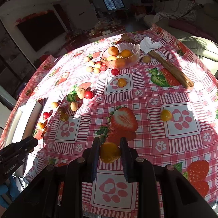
Along the camera's viewing axis, how much farther is the point at (181, 101) than the yellow-orange tomato at (110, 152)? Use centimeters. Roughly is fine. Format: JSON
Answer: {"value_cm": 8}
How far away does the crumpled white tissue at (150, 43) sit from the point where this was shot? Use centimeters. Roughly is fine. Format: JSON
Answer: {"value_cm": 29}
Please estimate how far the point at (133, 164) lies from the crumpled white tissue at (150, 43). Use centimeters. Roughly is fine. Format: JSON
Answer: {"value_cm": 37}
What is the depth separation between the point at (33, 166) and the point at (74, 70), the farther of the two? Use centimeters. Roughly is fine. Format: JSON
Answer: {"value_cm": 21}
